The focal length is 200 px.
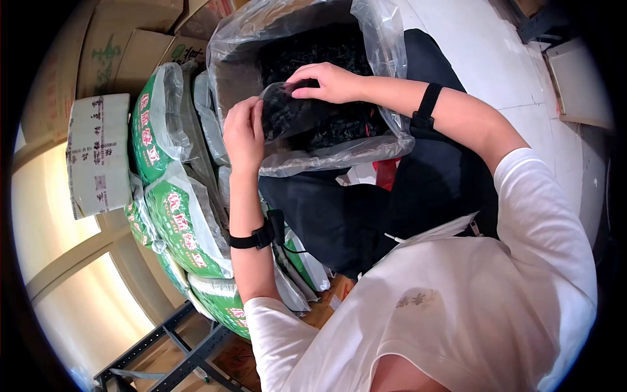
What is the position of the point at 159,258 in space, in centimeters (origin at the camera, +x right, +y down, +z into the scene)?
(-95.6, 38.4, 88.4)

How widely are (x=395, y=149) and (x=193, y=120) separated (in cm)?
62.1

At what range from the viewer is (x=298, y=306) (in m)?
0.775

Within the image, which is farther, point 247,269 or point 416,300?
point 247,269

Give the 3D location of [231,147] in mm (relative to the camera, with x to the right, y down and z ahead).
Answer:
(-140, -77, 299)

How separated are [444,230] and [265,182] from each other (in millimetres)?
463

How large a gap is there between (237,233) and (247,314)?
0.485 ft

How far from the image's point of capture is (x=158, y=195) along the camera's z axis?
1.768 feet

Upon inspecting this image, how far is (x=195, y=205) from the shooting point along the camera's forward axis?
19.32 inches

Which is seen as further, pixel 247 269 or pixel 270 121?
pixel 270 121

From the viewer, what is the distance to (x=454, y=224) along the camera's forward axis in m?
0.303

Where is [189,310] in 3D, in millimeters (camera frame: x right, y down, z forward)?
(-964, 879, 1100)

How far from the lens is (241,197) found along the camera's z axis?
1.043 feet

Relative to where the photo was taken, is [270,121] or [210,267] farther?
[210,267]

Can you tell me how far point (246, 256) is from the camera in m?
0.320

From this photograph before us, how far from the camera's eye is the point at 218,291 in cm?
57.5

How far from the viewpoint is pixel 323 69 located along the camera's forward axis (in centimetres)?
28.9

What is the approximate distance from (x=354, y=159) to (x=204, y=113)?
0.559 meters

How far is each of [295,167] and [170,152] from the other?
0.401 meters

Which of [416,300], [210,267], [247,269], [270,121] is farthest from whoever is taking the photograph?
[210,267]

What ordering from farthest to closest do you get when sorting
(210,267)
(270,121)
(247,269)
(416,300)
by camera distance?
(210,267) > (270,121) > (247,269) > (416,300)

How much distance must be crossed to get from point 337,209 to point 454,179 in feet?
0.902

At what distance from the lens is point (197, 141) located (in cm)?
55.4
